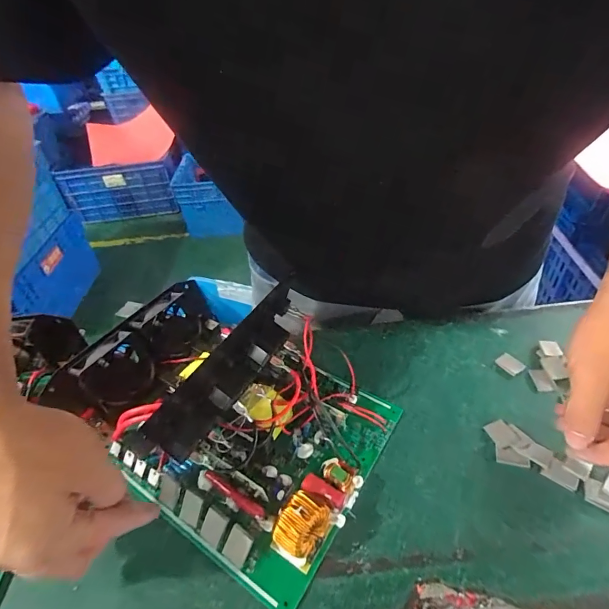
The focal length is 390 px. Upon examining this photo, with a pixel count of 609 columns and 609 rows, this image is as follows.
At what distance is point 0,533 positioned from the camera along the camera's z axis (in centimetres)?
21.0

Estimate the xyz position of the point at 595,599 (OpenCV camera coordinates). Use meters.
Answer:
(0.187, 0.189, 0.246)

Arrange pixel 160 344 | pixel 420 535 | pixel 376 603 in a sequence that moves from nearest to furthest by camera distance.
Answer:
pixel 376 603 → pixel 420 535 → pixel 160 344

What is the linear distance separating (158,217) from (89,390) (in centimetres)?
213.2

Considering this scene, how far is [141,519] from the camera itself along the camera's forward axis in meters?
0.280

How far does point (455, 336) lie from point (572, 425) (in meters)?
0.155

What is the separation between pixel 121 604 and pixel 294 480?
143mm

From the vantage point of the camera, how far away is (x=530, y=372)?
38.2 centimetres

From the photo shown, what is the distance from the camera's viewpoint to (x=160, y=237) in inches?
85.16

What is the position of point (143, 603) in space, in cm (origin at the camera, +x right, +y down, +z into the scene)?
(-11.1, 20.7, 27.3)

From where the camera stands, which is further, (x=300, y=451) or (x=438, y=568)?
(x=300, y=451)

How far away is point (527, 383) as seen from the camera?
0.375 m

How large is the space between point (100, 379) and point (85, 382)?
0.013 meters

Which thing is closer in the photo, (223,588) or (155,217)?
(223,588)

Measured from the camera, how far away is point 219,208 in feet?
6.887

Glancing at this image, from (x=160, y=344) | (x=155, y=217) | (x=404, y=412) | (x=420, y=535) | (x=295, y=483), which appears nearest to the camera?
(x=420, y=535)

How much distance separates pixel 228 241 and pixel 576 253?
1.698 meters

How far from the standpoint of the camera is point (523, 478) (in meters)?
0.310

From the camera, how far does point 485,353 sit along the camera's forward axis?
0.407 m

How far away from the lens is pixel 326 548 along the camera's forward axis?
0.933ft

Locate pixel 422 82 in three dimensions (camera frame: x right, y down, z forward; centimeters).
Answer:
(12.5, -23.6, 40.7)

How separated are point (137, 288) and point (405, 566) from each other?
2.033 metres

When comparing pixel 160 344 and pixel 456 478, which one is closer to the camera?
pixel 456 478
